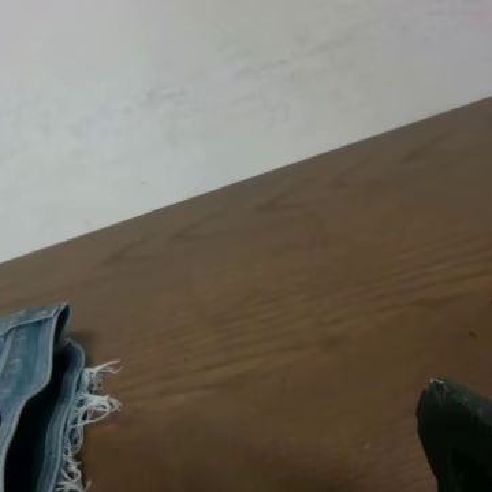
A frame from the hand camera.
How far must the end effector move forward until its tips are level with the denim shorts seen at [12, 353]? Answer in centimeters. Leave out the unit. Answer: 18.1
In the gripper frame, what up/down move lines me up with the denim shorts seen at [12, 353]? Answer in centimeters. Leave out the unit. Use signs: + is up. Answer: -13.7
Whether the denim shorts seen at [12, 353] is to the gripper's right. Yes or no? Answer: No.
